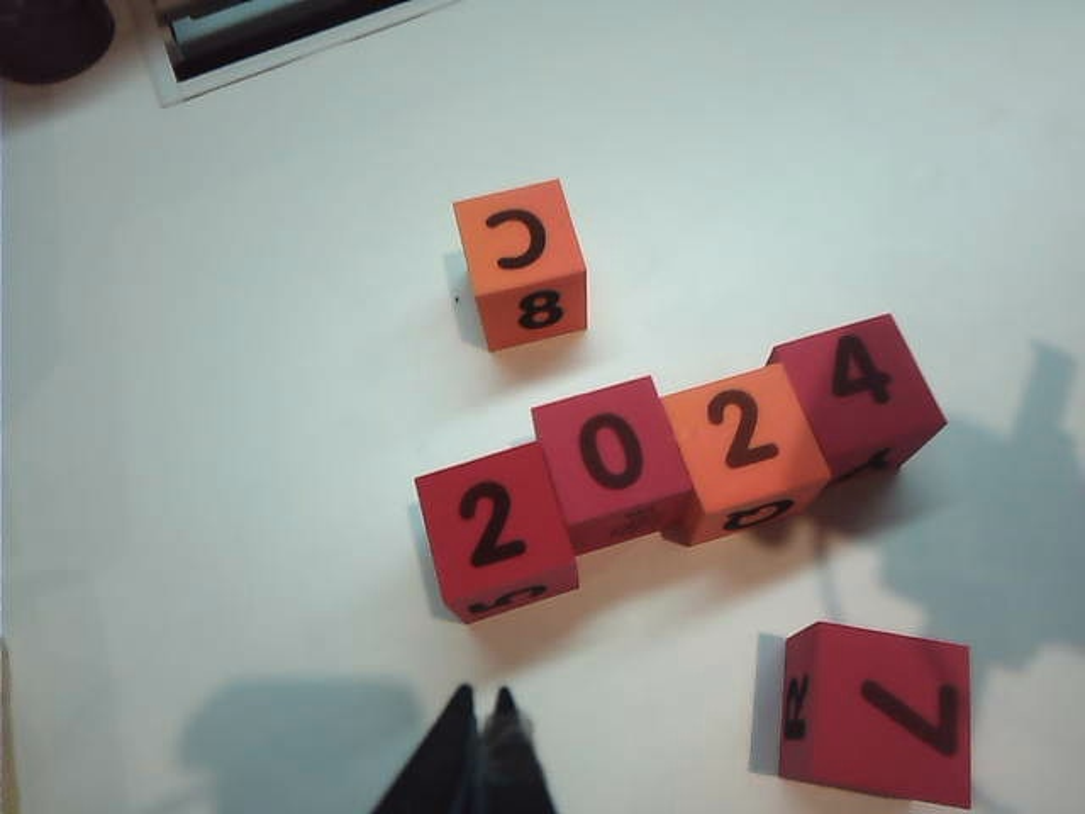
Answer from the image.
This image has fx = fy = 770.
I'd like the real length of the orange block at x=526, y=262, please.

2.7 inches

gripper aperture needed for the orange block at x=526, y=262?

1.9 inches

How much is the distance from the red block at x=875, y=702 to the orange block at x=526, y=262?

8.5 inches

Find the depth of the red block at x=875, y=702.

10.1 inches

